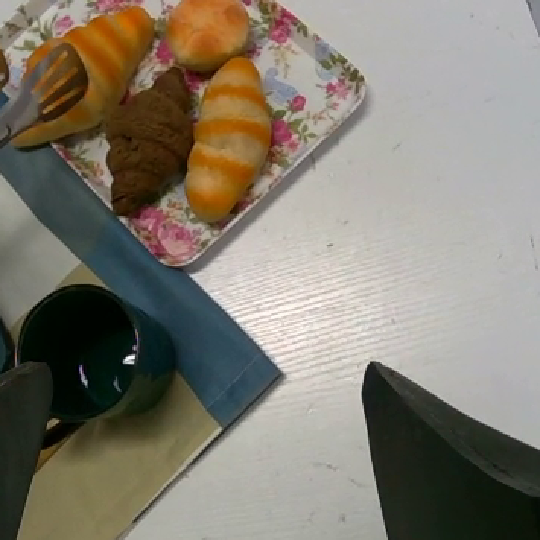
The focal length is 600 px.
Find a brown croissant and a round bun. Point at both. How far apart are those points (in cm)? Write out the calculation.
Brown croissant: pixel (148, 137), depth: about 44.6 cm
Round bun: pixel (206, 26), depth: about 46.3 cm
Difference across the image: about 10.2 cm
Depth difference = 46.3 - 44.6 = 1.7 cm
Distance = sqrt(difference across the image^2 + depth difference^2) = sqrt(10.2^2 + 1.7^2) = 10.3 cm
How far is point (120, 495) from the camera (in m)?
0.44
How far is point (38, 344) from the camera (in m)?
0.41
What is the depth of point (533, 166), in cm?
43.3
